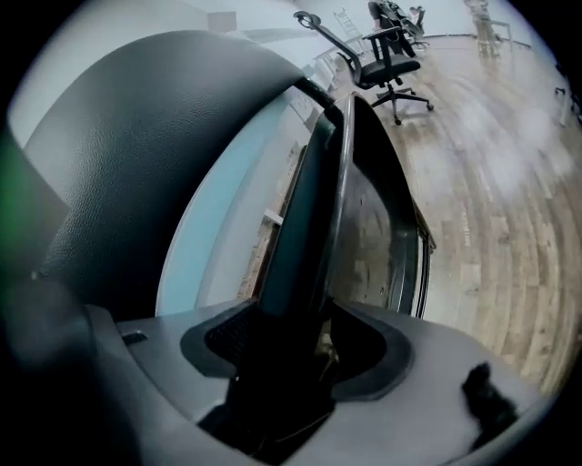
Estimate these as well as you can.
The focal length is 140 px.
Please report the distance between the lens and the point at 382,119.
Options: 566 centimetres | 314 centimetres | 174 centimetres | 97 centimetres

97 centimetres

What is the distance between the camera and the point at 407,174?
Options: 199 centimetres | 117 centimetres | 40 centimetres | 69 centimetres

69 centimetres

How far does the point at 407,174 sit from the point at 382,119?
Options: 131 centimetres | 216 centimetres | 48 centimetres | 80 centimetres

80 centimetres

